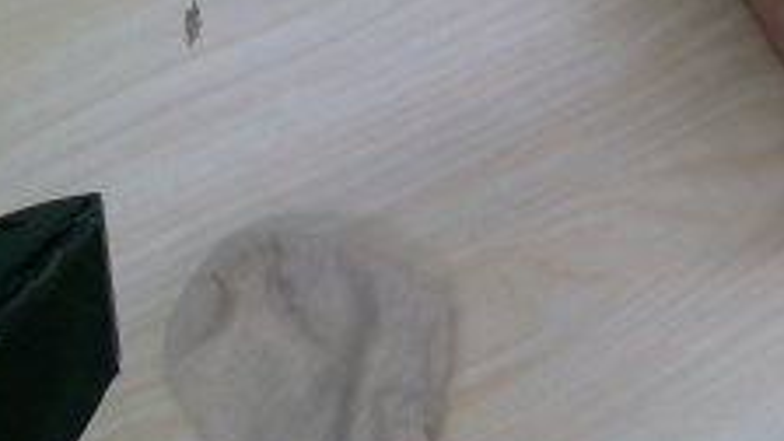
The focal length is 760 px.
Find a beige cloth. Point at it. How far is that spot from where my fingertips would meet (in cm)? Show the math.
Where the fingertips would meet: at (481, 232), depth ≈ 11.4 cm
Beige cloth: at (309, 323), depth ≈ 25.5 cm
Ahead = object depth − fingertip depth = 25.5 − 11.4 = 14.1 cm
Right of the fingertips ≈ -4.5 cm
Down from the fingertips ≈ 4.0 cm
Straight-line distance = √(ahead² + right² + down²) = √(14.1² + (-4.5)² + 4.0²) = 15.3 cm
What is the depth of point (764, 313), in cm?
25.1
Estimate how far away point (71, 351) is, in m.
0.08
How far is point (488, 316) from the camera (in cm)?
25.4
